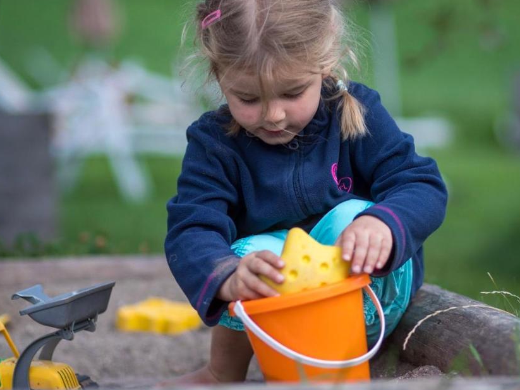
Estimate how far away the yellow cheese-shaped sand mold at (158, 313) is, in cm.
569.1
